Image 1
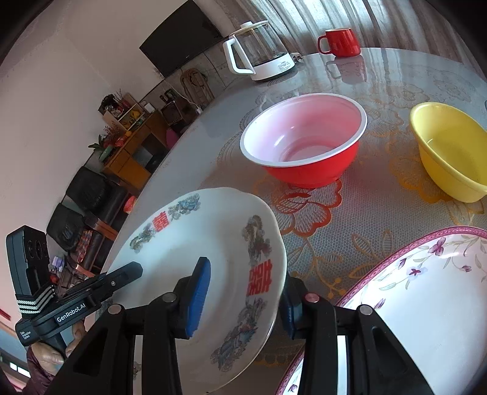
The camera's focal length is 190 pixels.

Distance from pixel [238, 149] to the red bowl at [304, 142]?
10.6 centimetres

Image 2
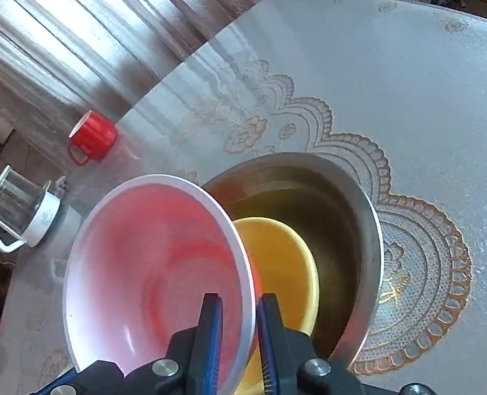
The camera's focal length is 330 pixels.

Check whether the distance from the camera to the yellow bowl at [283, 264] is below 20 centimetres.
Yep

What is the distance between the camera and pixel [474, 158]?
17.6 centimetres

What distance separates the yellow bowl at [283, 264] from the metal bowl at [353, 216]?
4.4 centimetres

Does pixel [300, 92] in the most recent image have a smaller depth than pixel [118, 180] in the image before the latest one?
Yep

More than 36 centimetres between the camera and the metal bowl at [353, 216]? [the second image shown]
Nope

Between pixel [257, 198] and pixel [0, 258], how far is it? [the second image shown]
270.3 centimetres

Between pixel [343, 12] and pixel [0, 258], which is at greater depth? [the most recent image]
Pixel [0, 258]

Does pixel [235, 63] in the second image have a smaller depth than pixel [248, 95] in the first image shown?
Nope

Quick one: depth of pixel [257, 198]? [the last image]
21.0 centimetres

